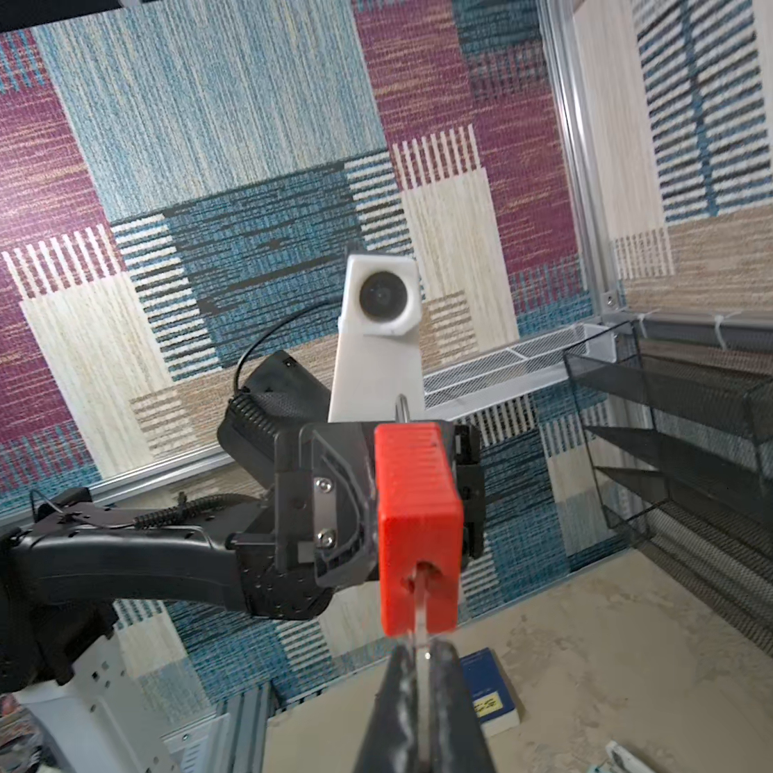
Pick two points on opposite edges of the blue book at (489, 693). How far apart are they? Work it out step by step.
True size ≈ 11.5 cm
Edges: (475, 652), (503, 730)
Size in pixels = √((503 - 475)² + (730 - 652)²) = 83 px
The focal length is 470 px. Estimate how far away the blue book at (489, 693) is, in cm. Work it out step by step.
Depth = focal length · true size / size in pixels = 470 · 11.5 / 83 = 65.1 cm
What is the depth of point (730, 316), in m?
0.554
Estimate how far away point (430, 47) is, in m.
0.679
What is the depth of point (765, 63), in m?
0.447
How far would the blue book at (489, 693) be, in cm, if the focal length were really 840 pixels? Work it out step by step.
Depth = focal length · true size / size in pixels = 840 · 11.5 / 83 = 116.4 cm
